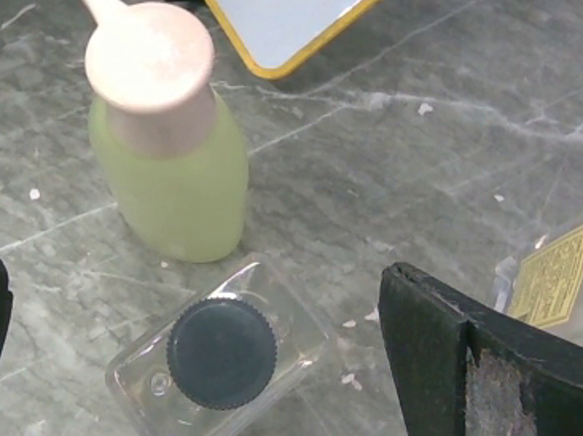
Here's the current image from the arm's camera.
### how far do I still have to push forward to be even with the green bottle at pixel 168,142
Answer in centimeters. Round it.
9cm forward.

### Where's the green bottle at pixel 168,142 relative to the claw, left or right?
It's left for the green bottle at pixel 168,142.

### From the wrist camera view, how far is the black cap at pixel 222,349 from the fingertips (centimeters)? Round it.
approx 6cm

